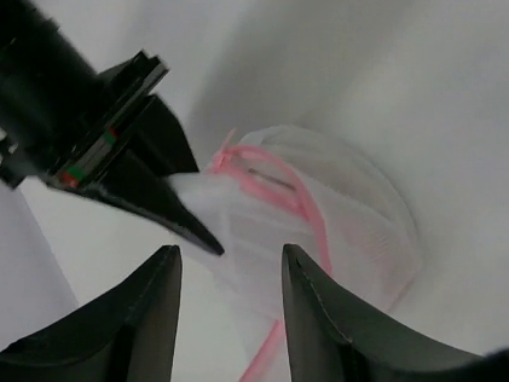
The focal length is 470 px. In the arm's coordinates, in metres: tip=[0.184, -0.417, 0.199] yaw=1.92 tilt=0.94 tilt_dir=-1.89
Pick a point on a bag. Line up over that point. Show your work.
Bag: pixel (318, 221)
Where the gripper would land: (469, 155)
Offset right in the image ~ -0.029 m
Offset up in the image ~ -0.020 m
Image right, in the arm's axes = (cos(yaw), sin(yaw)) = (cos(1.92), sin(1.92)) = (-0.342, 0.940)
Image up, in the arm's axes = (-sin(yaw), cos(yaw)) = (-0.940, -0.342)
Move = offset right * image right + offset up * image up = -0.029 * (-0.342, 0.940) + (-0.020) * (-0.940, -0.342) = (0.029, -0.020) m
Goal = tip + move = (0.184, -0.417) + (0.029, -0.020) = (0.213, -0.437) m
Distance to move = sqrt(0.029**2 + (-0.020)**2) = 0.035 m
Lined up before the move (within 0.02 m)? 0.035 >= 0.02, so no
